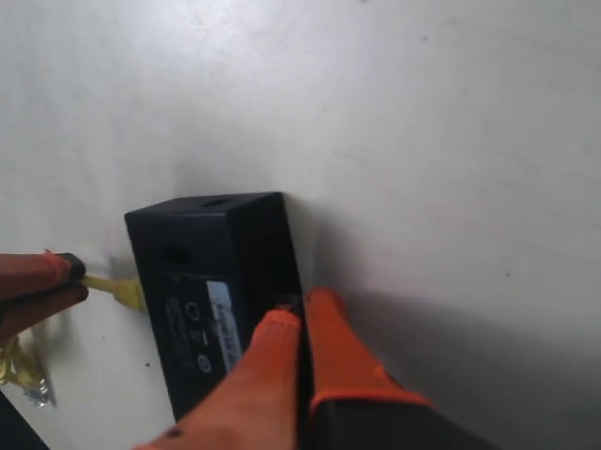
the spot at pixel (168, 117) camera range	7 inches.
straight-line distance the spot at pixel (348, 63) to the spot at pixel (119, 342)	8 inches.
proximity winner the spot at pixel (119, 342) vs the spot at pixel (278, 176)	The spot at pixel (278, 176).
more distant: the spot at pixel (340, 387) or the spot at pixel (348, 63)	The spot at pixel (348, 63).
depth reading for the spot at pixel (277, 33)	6 inches.
the spot at pixel (449, 276) depth	5 inches.
d(the spot at pixel (340, 387), the spot at pixel (278, 176))	3 inches.
